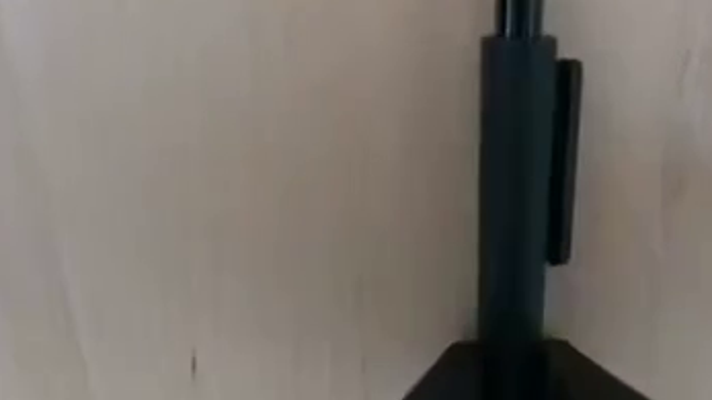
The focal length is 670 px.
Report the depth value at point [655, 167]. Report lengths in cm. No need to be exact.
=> about 9 cm
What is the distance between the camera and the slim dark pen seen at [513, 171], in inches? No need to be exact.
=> about 3 in
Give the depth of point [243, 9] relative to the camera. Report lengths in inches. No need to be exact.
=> about 3 in
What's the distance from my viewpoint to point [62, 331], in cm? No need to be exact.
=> about 10 cm
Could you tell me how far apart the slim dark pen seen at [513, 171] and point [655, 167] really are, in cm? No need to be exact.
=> about 2 cm
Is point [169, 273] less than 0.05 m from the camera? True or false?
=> false
